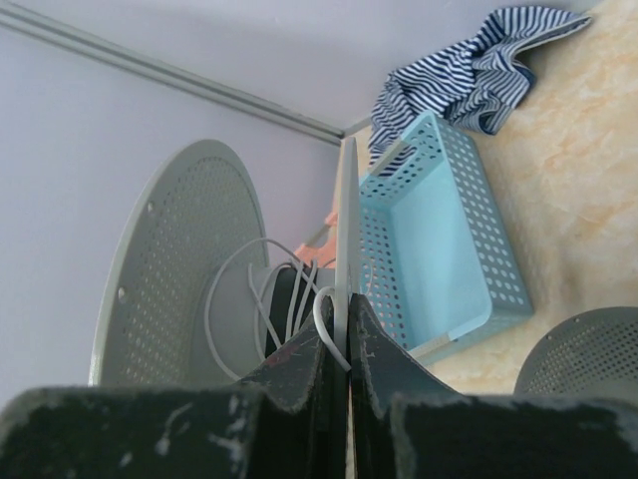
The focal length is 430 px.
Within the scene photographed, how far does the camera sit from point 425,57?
2.191 ft

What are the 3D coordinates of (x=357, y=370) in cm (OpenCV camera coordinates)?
(0.8, 2.6, 8.6)

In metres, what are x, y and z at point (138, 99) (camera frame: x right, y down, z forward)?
(-0.329, -0.256, 0.818)

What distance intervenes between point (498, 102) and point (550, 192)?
149mm

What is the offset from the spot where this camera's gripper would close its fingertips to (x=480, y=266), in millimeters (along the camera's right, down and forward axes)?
(155, 6, 276)

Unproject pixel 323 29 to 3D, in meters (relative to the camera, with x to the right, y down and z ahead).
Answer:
(0.008, -0.319, 0.657)

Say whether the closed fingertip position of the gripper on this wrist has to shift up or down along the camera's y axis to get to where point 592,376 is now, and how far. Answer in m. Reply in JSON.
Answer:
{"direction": "down", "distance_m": 0.087}

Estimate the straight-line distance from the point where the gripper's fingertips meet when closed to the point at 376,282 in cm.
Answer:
48.8

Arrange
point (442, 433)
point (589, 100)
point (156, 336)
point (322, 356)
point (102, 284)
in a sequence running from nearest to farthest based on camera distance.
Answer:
point (442, 433)
point (322, 356)
point (156, 336)
point (589, 100)
point (102, 284)

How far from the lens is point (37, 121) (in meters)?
0.74

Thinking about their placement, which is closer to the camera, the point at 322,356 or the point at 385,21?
the point at 322,356

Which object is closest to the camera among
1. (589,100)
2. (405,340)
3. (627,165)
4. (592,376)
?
(592,376)

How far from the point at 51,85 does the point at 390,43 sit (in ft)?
1.86

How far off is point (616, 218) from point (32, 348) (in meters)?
0.83

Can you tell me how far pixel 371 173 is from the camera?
25.66 inches

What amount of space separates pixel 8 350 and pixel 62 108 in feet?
1.31

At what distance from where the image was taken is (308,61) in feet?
2.46

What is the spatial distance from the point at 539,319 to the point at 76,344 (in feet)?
2.33

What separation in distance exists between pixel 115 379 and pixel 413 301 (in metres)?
0.54

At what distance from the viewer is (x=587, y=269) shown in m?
0.41

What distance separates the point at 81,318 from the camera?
2.459 feet

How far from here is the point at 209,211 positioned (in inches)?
7.69

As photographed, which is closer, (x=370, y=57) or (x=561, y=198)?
(x=561, y=198)

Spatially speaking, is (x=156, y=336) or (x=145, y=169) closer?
(x=156, y=336)

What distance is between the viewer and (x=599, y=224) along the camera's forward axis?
404mm

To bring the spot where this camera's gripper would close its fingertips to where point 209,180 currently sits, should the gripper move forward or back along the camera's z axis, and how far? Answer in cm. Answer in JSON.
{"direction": "forward", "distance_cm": 4.6}

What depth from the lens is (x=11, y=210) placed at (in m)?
0.72
